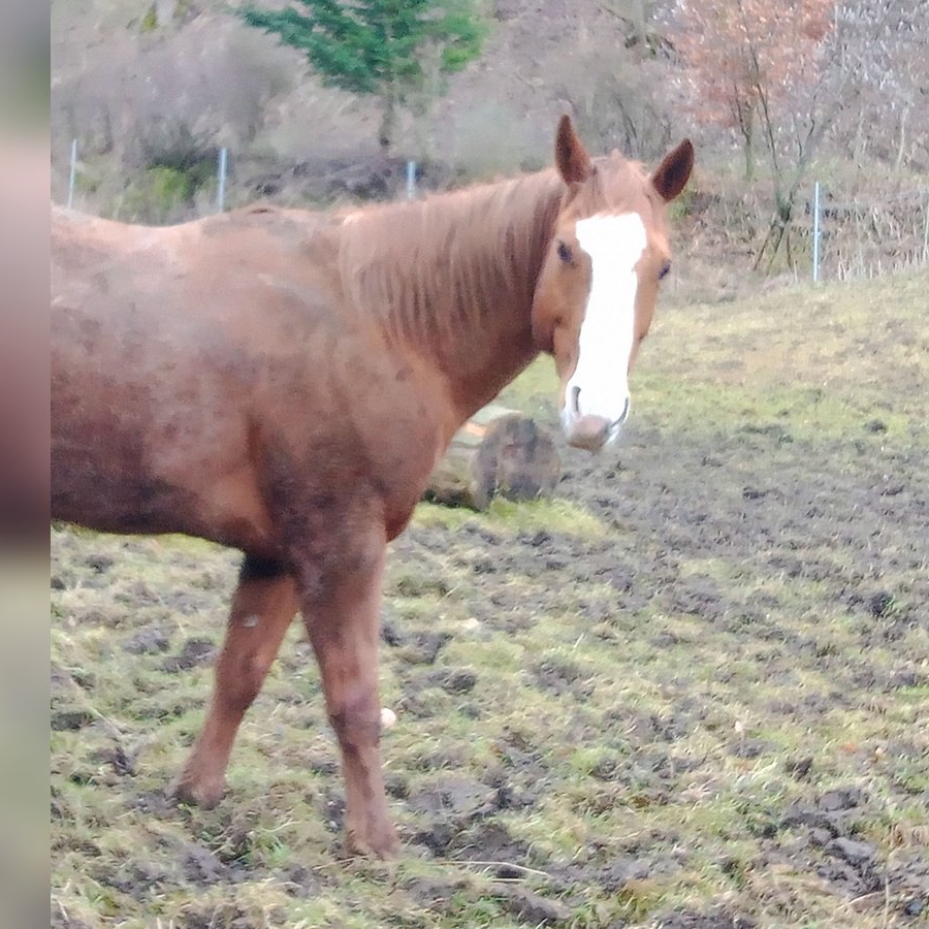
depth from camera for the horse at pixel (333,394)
330.4 centimeters

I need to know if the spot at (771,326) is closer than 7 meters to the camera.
yes

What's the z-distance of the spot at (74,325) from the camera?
318.3 centimeters

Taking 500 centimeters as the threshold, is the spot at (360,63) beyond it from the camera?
no

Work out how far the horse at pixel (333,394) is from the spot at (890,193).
145.0 centimeters

